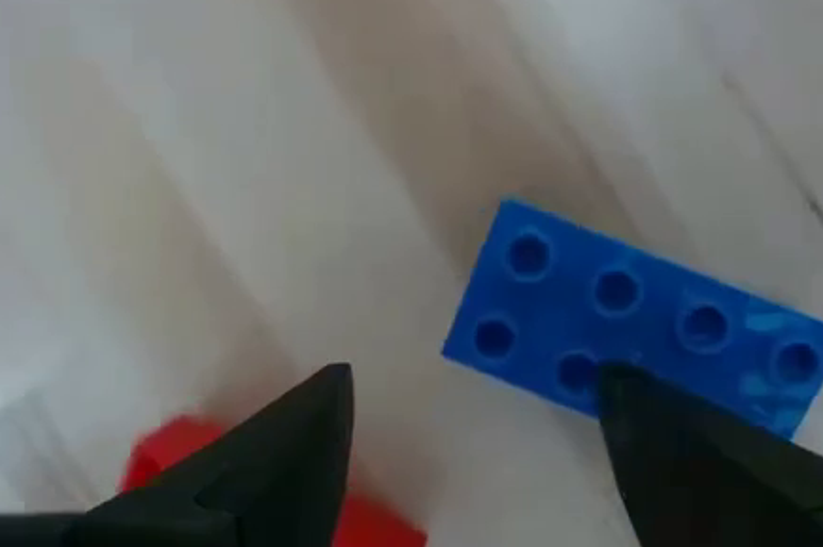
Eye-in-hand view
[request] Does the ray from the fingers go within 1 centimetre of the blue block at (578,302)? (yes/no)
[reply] no
